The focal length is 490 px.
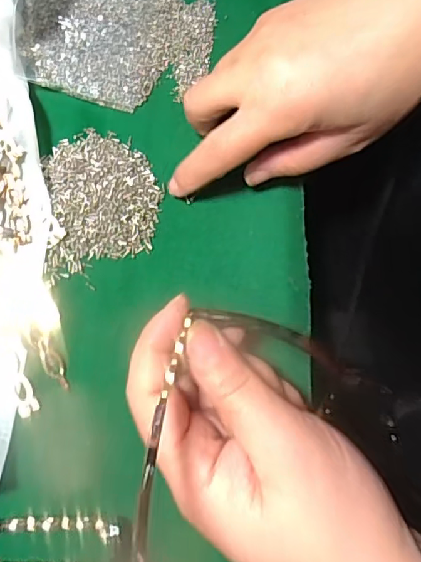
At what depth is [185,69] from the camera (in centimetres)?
28.5

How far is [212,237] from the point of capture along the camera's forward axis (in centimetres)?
28.2

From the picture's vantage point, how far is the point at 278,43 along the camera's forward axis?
0.215 metres

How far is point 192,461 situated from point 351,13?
0.631ft

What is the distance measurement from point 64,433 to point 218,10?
0.257 meters

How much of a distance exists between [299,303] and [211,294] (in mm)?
45

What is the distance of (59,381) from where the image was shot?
0.257m

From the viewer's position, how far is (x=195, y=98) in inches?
9.51

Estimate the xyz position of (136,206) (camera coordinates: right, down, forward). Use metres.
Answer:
(-0.040, -0.042, 0.267)

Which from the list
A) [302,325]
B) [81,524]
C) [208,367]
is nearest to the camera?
[208,367]

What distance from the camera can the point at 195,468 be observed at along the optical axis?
0.209 meters

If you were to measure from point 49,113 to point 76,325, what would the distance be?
121 mm

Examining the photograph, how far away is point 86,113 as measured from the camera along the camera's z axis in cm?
27.3

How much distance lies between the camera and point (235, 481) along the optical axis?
0.208 meters

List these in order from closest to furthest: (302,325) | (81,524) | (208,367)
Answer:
(208,367), (81,524), (302,325)

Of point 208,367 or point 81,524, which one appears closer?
point 208,367

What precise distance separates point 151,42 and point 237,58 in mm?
82

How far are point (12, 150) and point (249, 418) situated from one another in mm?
171

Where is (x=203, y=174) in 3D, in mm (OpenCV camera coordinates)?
(-3, -54, 242)

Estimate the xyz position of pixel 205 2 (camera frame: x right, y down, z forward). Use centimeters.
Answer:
(0.1, -18.1, 29.2)

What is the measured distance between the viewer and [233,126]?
22.9 cm

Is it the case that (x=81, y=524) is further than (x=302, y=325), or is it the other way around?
(x=302, y=325)
